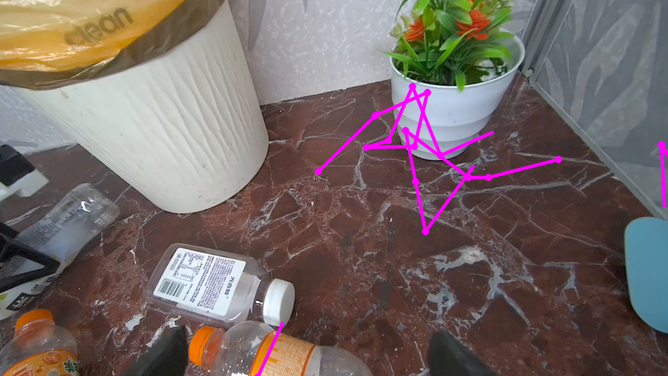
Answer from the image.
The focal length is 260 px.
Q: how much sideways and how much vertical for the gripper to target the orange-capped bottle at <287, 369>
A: Left by 1.0 centimeters / down by 11.0 centimeters
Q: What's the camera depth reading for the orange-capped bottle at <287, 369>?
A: 19.4 centimeters
